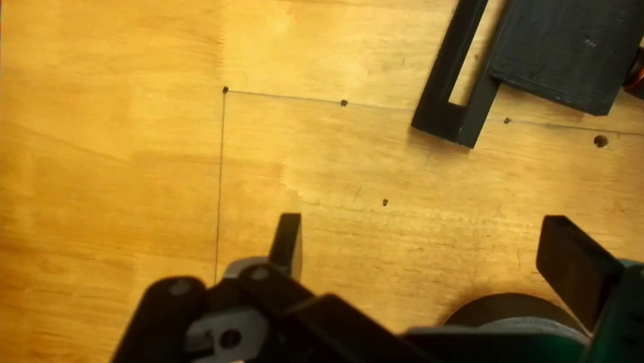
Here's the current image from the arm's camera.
point (x=27, y=342) observed depth - 18 inches
distant one of point (x=554, y=253), the tape @ (x=510, y=301) - The tape @ (x=510, y=301)
point (x=465, y=72) depth - 13 inches
point (x=214, y=199) z-depth - 15 inches
